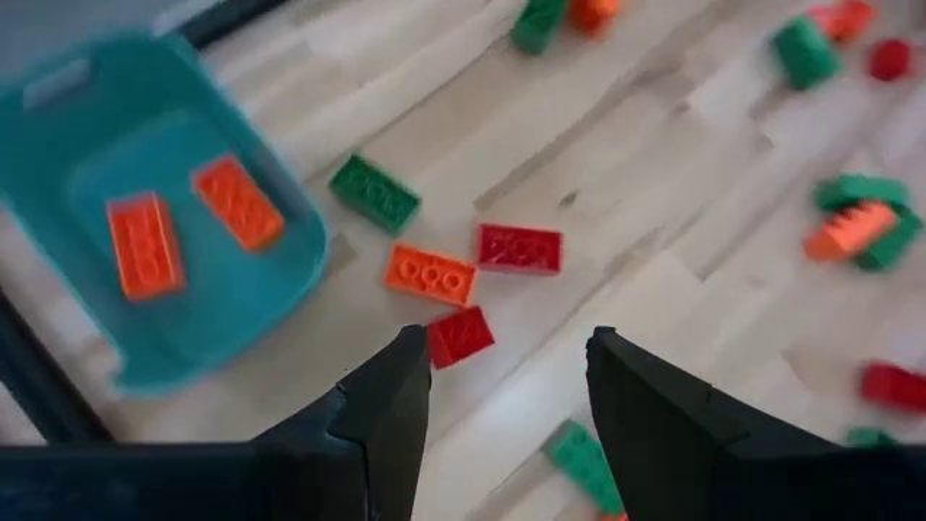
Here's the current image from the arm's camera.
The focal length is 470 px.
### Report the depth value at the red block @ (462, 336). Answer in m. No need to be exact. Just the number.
0.34

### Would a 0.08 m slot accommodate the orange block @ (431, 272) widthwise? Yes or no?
yes

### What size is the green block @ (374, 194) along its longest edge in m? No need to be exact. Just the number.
0.06

